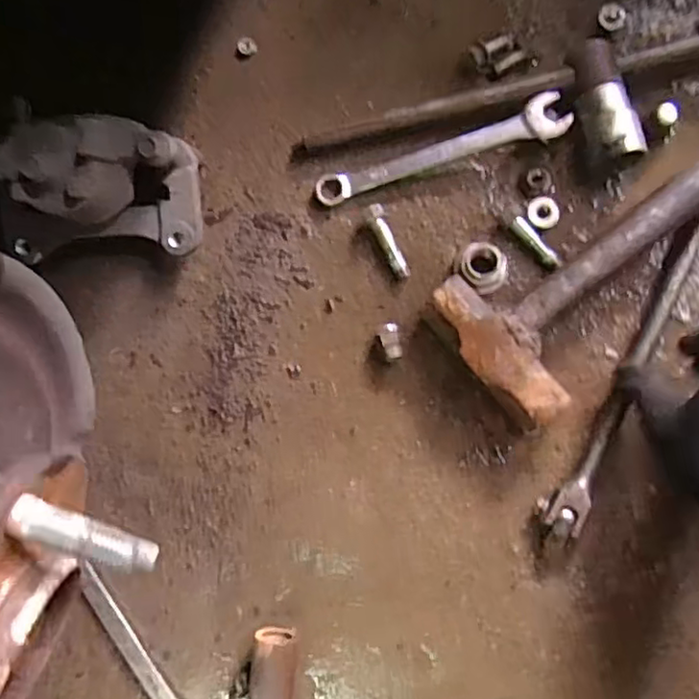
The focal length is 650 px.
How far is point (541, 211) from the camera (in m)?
0.510
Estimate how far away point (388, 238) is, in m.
0.518
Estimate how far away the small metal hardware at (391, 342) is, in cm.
51.2
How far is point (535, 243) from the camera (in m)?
0.507
